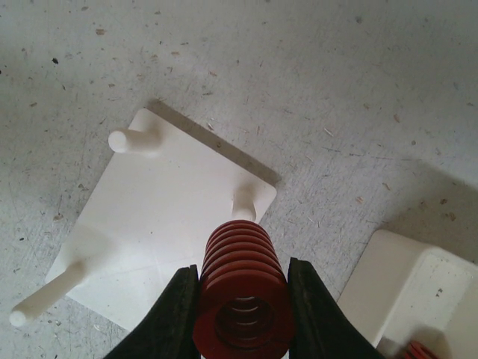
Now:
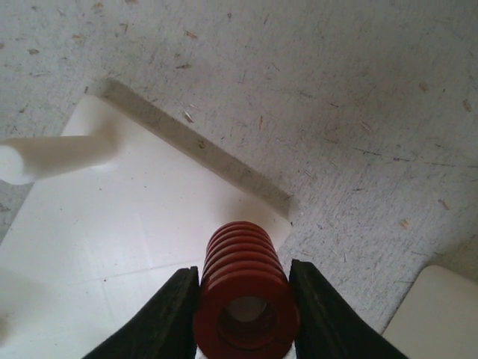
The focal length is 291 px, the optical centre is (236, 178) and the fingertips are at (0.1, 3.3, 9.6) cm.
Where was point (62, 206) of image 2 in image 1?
[123, 181]
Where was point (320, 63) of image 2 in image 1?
[297, 91]
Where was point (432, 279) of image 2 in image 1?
[378, 238]
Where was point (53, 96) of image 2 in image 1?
[122, 113]
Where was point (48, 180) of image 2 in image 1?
[115, 162]
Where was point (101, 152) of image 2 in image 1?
[153, 143]
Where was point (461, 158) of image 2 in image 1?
[395, 153]
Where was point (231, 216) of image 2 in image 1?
[241, 192]
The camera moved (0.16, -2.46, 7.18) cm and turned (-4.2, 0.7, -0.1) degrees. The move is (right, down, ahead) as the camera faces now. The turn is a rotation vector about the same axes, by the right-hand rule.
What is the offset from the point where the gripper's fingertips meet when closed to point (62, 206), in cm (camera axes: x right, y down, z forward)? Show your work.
Match in image 1: (123, 181)
Lens distortion: small
Corrected for the turn = (123, 181) rotated by (4.2, -0.7, 0.1) degrees = (119, 159)
Parallax in x = 119 − 62 = 57 px
Pixels from centre = 119 − 236 = -117 px
Depth = (focal length × move right − pixels from centre × move ahead) / parallax = (291 × 0.16 − (-117) × 7.18) / 57 = (46.56 − (-840.06)) / 57 = 886.62 / 57 = 15.6 cm
Right of the camera ≈ -9.5 cm
Down from the camera ≈ 1.5 cm
From the fingertips = (right, down, depth) − fingertips = (-9.5, 1.5, 15.6) − (0.1, 3.3, 9.6) = (-9.6, -1.8, 6.0) cm
Is that point where the fingertips would close? no
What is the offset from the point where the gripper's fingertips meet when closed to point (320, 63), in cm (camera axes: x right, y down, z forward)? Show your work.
Match in image 1: (297, 91)
Lens distortion: small
Corrected for the turn = (297, 91) rotated by (4.2, -0.7, 0.1) degrees = (295, 68)
Parallax in x = 295 − 320 = -25 px
Pixels from centre = 295 − 236 = 59 px
Depth = (focal length × move right − pixels from centre × move ahead) / parallax = (291 × 0.16 − 59 × 7.18) / (-25) = (46.56 − 423.62) / (-25) = -377.06 / (-25) = 15.1 cm
Right of the camera = (x − centre x) × depth / focal length = (320 − 236) × 15.1 / 291 = 4.4 cm
Down from the camera = (y − centre y) × depth / focal length = (63 − 178) × 15.1 / 291 = -6.0 cm
From the fingertips = (right, down, depth) − fingertips = (4.4, -6.0, 15.1) − (0.1, 3.3, 9.6) = (4.3, -9.3, 5.5) cm
Is that point where the fingertips would close? no
